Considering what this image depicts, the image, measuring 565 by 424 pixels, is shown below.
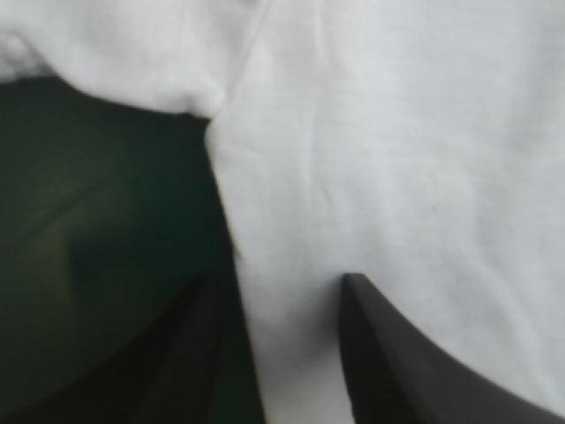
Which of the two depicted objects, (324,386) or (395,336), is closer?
(395,336)

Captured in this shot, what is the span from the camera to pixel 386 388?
77 mm

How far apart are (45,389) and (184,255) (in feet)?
0.17

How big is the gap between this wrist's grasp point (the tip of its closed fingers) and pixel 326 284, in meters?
0.01

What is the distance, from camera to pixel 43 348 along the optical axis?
118mm

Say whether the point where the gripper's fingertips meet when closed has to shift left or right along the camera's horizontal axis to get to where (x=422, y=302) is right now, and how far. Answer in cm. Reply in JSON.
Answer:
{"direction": "right", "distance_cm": 3.9}

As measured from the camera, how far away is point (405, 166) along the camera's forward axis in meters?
0.12

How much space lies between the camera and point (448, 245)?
4.86 inches

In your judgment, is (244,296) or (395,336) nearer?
(395,336)

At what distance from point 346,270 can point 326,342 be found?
22 mm

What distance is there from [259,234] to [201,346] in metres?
0.03

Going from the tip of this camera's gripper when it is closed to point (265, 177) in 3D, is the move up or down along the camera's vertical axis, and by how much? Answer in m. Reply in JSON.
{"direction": "up", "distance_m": 0.035}

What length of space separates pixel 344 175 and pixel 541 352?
0.269 feet

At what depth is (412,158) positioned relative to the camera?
0.12 metres

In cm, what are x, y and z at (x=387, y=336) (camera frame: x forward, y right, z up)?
(8.5, 2.1, -2.8)

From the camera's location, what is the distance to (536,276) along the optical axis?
126 mm

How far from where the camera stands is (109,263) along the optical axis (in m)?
0.12

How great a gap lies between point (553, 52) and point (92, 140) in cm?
12.0

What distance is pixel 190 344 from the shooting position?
86 mm

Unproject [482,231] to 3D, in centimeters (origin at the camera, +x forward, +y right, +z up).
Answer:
(12.3, 5.7, -1.2)

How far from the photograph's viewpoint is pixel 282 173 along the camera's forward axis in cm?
11.2

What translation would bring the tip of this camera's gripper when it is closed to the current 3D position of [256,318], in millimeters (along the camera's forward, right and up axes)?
(1, -8, -4)

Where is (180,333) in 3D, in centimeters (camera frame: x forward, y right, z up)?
(8.5, -1.9, -2.8)

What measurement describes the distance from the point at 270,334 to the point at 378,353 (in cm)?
4.6
